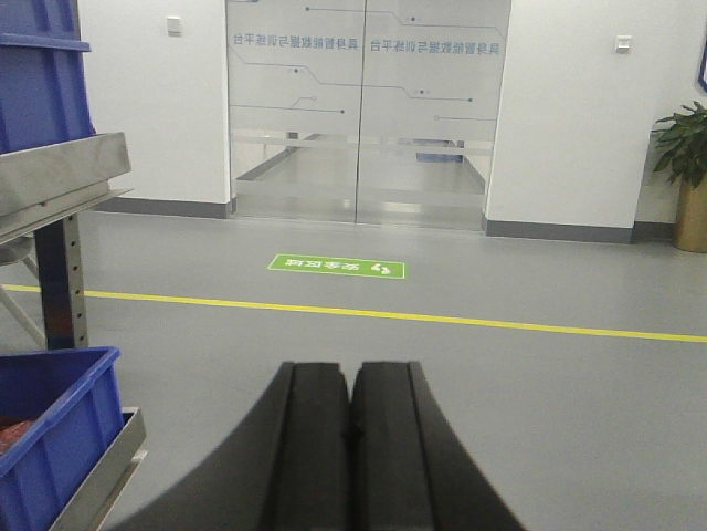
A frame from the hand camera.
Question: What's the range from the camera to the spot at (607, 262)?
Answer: approximately 3.30 meters

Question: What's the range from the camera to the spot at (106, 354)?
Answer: approximately 1.02 meters

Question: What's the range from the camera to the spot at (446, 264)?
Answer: approximately 3.17 meters

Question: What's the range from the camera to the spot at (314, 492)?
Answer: approximately 0.08 meters

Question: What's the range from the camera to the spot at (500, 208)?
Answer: approximately 3.78 meters

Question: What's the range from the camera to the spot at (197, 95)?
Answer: approximately 3.75 meters

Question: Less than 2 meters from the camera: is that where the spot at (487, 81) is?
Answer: no

